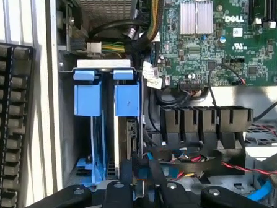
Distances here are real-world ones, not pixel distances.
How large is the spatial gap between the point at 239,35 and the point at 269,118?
0.132 m

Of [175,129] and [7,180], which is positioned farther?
[7,180]

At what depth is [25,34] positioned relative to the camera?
1.131 feet

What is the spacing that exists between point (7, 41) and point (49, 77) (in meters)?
0.213

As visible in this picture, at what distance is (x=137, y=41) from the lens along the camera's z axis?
26.8 centimetres

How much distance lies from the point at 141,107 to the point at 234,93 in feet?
0.689

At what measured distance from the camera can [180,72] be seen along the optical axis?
1.135 feet

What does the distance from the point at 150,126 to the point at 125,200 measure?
0.841 feet

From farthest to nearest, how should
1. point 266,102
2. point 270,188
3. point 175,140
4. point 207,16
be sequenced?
point 266,102
point 207,16
point 175,140
point 270,188

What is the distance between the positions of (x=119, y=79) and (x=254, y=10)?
23.9 cm

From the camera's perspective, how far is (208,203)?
0.100 metres

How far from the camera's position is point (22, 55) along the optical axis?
31.6cm

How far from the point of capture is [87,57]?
25.7cm

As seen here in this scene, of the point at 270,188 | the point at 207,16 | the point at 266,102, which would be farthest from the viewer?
the point at 266,102

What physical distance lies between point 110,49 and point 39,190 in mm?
258

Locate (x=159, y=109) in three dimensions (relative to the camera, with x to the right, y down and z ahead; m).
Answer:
(0.029, 0.007, 0.353)

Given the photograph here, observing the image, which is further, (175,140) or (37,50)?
(37,50)

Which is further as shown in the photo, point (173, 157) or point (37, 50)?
point (37, 50)

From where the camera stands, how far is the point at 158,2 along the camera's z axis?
0.254 metres

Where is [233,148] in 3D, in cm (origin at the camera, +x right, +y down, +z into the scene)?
(10.5, 5.0, 28.0)

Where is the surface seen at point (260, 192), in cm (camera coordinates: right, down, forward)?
(11.2, 8.1, 23.5)

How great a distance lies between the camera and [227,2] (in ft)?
1.103

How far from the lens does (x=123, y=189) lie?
0.104m
